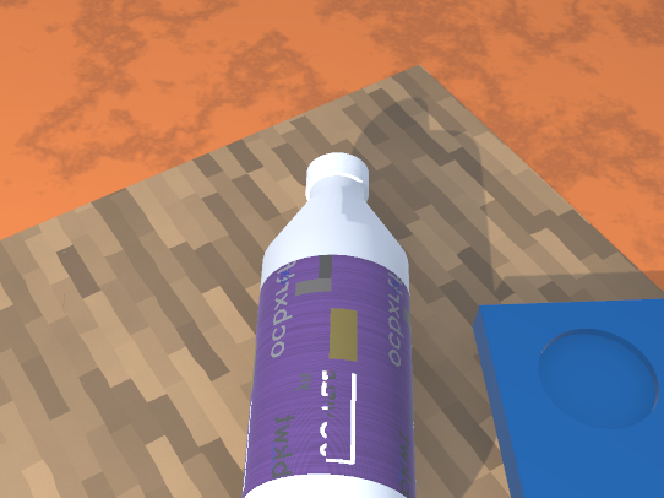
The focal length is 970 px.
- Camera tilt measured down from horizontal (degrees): 51
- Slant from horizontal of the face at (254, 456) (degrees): 64
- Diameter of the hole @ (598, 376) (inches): 2
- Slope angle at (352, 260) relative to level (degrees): 9
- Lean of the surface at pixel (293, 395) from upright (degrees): 61
